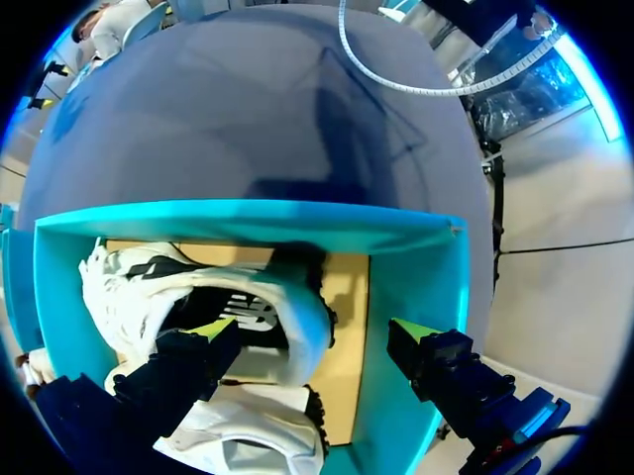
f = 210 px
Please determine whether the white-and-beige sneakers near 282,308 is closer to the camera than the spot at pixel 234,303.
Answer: Yes.
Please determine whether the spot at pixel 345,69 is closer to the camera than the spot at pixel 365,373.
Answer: No.
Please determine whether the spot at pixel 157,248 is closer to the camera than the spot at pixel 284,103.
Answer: Yes.
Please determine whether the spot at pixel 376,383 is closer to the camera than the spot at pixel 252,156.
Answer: Yes.
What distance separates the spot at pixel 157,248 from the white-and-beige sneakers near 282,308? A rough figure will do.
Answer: 0.18 m.
